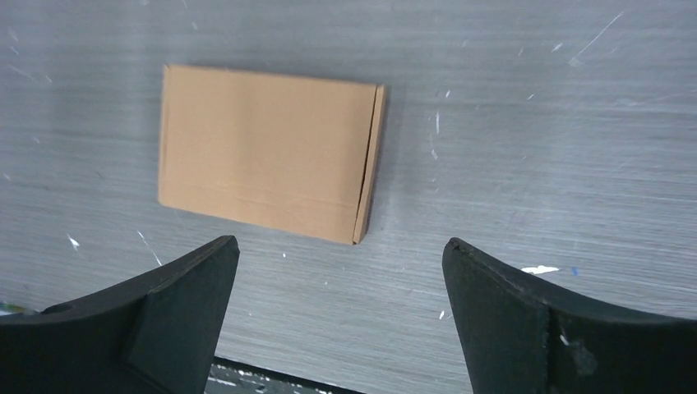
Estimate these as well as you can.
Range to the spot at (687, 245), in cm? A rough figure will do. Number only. 27
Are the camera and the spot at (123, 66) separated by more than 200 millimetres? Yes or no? Yes.
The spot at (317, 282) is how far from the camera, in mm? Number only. 348
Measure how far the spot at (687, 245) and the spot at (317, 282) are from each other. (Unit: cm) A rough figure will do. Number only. 30
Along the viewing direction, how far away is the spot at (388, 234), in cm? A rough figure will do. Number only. 32
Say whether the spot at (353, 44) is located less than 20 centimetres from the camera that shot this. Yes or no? No.
